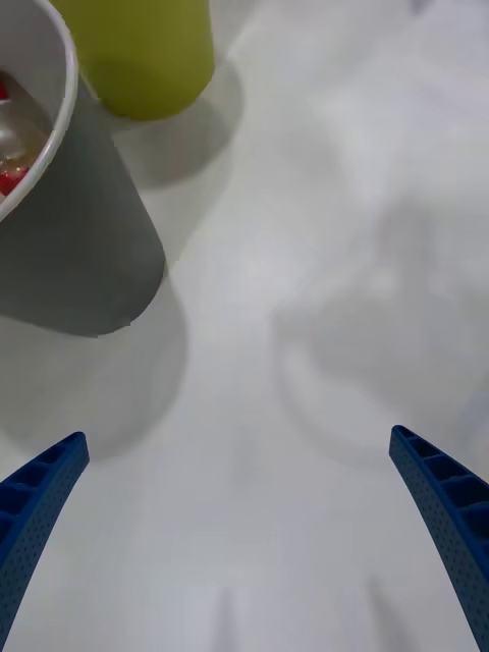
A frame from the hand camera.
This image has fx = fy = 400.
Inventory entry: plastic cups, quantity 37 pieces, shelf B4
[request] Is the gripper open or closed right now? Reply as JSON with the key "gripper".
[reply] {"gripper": "open"}
[request] How big is the depth gap between the spot at x=339, y=150 and the gray bin at x=83, y=246? Reply in plain English.
[reply] The gap is 0.169 m.
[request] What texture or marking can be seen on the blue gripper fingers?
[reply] Their facing surfaces are covered in a pattern of small dots.
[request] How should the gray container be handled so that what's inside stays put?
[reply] Keep it upright and lift gently
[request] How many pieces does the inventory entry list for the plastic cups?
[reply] 37 pieces
